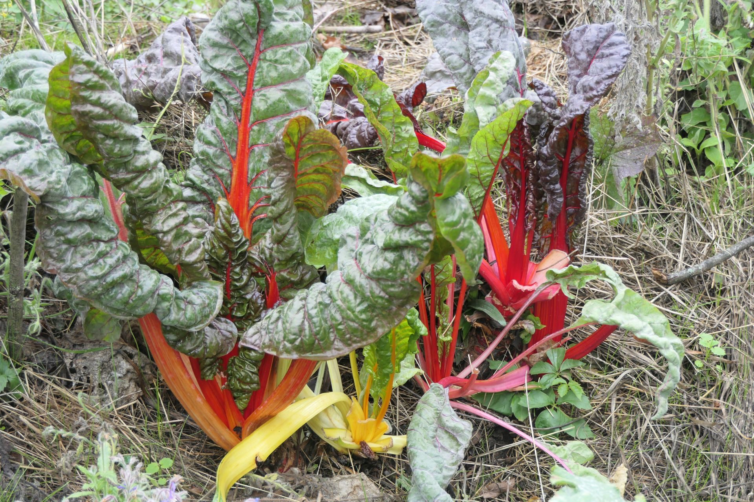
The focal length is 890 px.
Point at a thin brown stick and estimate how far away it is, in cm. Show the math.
Position in the image: (16, 275)
Edge pixels: (14, 360), (19, 188)
Apparent size = sqrt((19 - 14)**2 + (360 - 188)**2) = 172 px
True size ~ 17.7 cm
Depth = focal length * true size / apparent size = 890 * 17.7 / 172 = 91.6 cm
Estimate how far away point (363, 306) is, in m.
0.80
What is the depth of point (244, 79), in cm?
93.3
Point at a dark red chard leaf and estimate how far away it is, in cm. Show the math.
Position in the image: (574, 127)
Edge pixels: (546, 249), (601, 26)
Apparent size = sqrt((601 - 546)**2 + (249 - 26)**2) = 230 px
True size ~ 26.5 cm
Depth = focal length * true size / apparent size = 890 * 26.5 / 230 = 102.5 cm
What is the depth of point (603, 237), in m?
1.18
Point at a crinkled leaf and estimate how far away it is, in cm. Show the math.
Position in the image: (359, 284)
Edge pixels: (282, 356), (440, 182)
Apparent size = sqrt((440 - 282)**2 + (356 - 182)**2) = 235 px
True size ~ 21.2 cm
Depth = focal length * true size / apparent size = 890 * 21.2 / 235 = 80.3 cm
